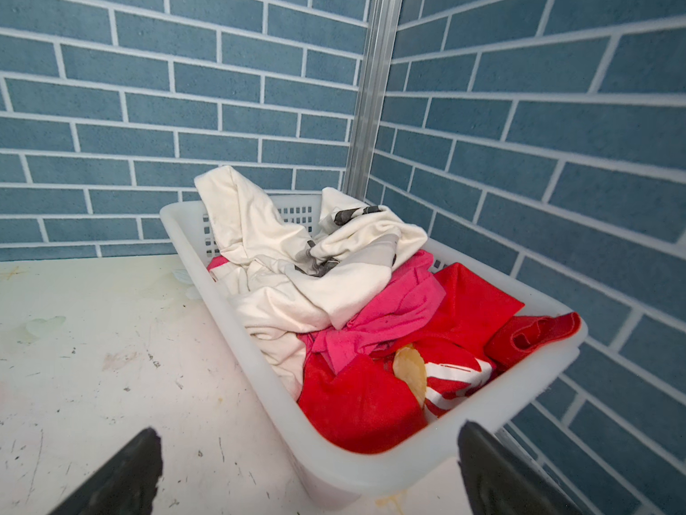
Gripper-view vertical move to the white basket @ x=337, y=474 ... Down
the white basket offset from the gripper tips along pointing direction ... 1.0 centimetres
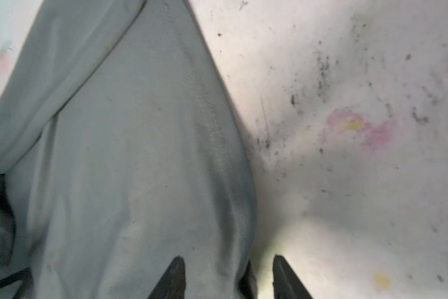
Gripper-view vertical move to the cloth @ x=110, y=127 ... Up
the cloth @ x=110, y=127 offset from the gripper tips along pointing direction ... 11.1 centimetres
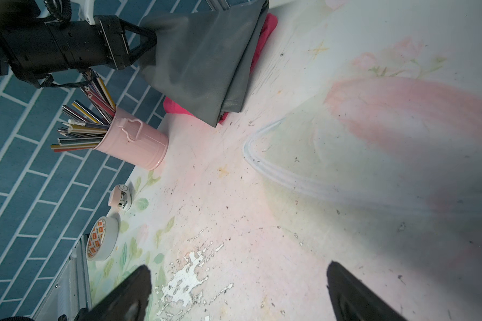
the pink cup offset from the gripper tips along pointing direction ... 28.1 centimetres
